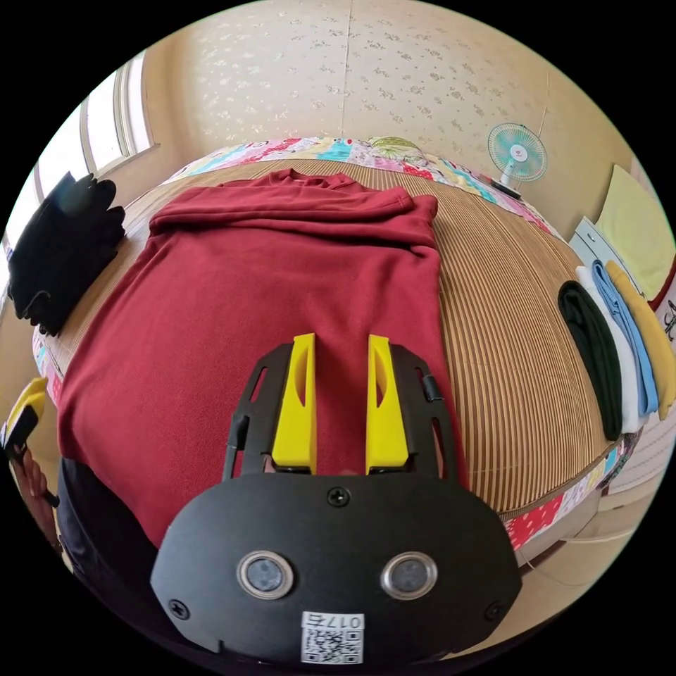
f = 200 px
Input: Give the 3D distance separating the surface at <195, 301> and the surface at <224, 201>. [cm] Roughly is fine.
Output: Roughly 22 cm in a straight line.
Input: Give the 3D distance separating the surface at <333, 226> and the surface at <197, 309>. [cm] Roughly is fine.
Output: Roughly 18 cm in a straight line.
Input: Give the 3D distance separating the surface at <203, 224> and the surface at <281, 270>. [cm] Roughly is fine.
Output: Roughly 19 cm in a straight line.
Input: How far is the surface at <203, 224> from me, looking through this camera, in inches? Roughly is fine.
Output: The depth is 9 in.
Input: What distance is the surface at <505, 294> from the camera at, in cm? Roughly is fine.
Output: 25 cm or so.
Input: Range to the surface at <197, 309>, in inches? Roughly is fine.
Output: Around 6 in.
